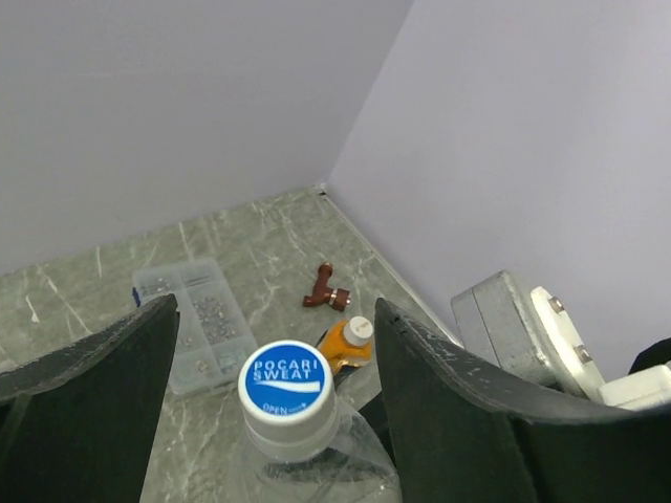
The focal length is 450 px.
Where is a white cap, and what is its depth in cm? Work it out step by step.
Pixel: (284, 383)
Edge pixels: (278, 341), (297, 460)
Size in pixels = sqrt((297 - 278)^2 + (460 - 341)^2) = 121 px
Real size: about 3.8 cm
Depth = focal length * real size / size in pixels = 450 * 3.8 / 121 = 14.1 cm
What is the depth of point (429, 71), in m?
0.783
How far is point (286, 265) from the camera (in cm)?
84.2
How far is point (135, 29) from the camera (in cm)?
51.4
